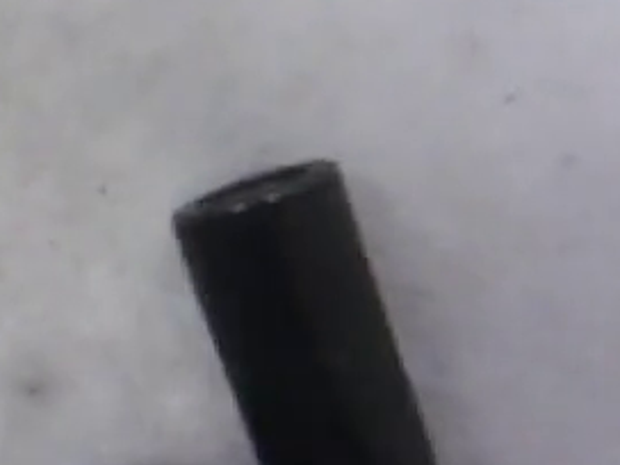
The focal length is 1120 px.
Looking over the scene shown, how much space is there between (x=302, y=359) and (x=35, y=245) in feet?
0.106

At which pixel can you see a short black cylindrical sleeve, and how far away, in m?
(306, 338), 0.108 m

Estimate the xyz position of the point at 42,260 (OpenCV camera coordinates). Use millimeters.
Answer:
(-29, 3, 119)

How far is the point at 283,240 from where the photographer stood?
10.6 cm

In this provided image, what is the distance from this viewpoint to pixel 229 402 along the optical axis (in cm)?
12.3

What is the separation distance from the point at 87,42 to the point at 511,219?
0.049 meters

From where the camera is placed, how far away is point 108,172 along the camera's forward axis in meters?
0.118

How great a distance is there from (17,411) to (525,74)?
0.217 ft

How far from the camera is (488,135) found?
0.122 m

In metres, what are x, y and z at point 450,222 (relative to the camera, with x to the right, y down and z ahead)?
(0.015, -0.001, 0.123)

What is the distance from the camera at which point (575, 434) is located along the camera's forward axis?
128 millimetres

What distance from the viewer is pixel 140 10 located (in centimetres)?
11.6

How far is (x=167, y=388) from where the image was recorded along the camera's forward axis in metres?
0.123

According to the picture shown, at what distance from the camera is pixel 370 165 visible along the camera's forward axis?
121 millimetres
